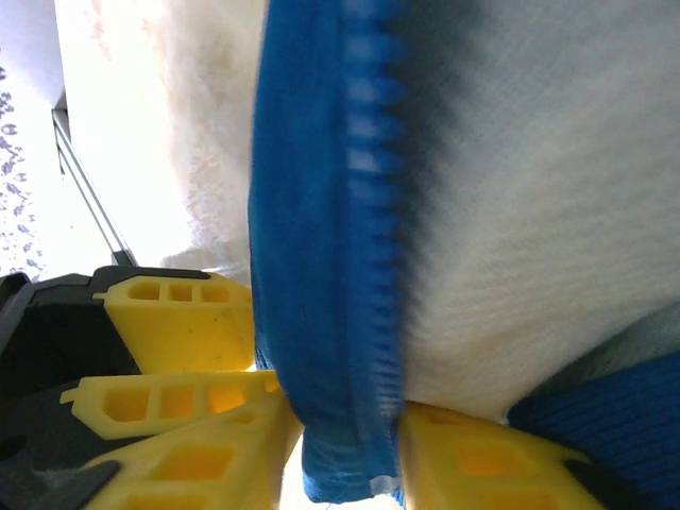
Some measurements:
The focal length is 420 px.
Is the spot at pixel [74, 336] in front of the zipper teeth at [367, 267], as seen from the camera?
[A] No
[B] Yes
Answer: [A]
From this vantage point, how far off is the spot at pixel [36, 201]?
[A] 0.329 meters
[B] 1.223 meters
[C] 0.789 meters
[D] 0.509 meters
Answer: [D]
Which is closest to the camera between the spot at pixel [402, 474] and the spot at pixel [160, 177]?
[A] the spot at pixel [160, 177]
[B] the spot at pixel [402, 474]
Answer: [B]
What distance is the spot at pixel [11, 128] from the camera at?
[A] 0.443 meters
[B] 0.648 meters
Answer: [A]
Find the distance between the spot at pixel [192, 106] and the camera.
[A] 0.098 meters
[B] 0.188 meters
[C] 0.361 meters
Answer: [B]
